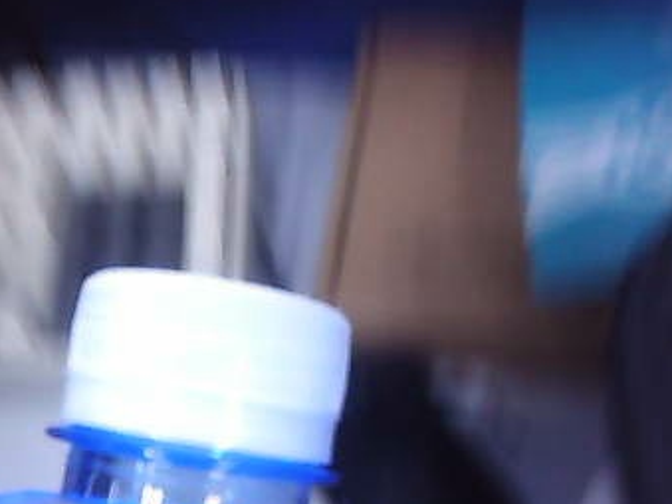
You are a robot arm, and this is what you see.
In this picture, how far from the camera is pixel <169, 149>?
390 millimeters
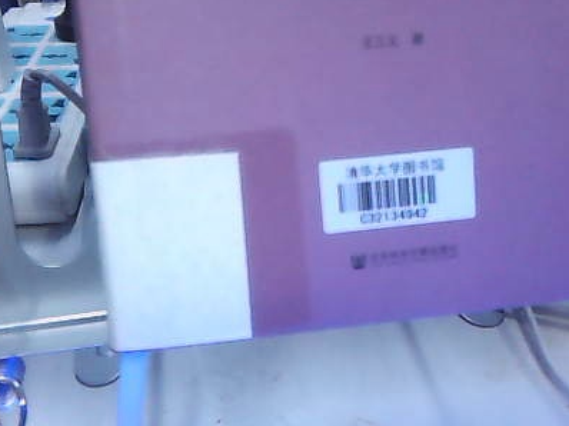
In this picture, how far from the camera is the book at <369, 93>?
150 millimeters
